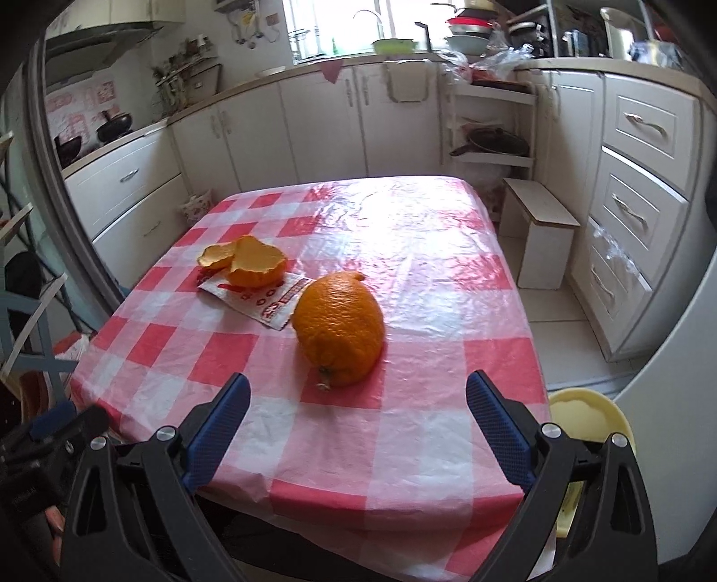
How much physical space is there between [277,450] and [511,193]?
1068 millimetres

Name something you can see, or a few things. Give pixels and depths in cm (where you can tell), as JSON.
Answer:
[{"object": "checked table", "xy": [426, 268], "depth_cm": 26.3}, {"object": "whole orange", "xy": [340, 327], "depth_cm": 17.8}, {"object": "yellow bin", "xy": [586, 425]}, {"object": "small white stool", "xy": [538, 228], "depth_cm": 66.1}]

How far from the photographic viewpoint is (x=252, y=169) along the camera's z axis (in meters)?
1.30

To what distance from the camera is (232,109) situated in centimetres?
106.0

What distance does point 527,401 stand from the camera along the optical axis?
0.468 feet

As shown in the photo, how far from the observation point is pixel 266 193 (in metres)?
0.50

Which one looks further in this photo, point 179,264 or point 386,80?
point 386,80

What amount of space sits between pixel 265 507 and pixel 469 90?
1.18m

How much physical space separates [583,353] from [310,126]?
143.0cm

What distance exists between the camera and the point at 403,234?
0.32m

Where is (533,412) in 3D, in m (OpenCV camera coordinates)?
(0.109, 0.070, 0.136)

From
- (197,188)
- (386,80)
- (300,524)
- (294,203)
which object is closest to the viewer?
(300,524)

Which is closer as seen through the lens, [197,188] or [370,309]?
[370,309]

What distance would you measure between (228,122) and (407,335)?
1.50m

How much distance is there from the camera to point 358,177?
1286 mm

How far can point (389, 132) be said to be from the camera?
109.6cm

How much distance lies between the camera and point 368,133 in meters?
1.12

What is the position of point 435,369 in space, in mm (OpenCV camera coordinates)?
(52, 47, 178)
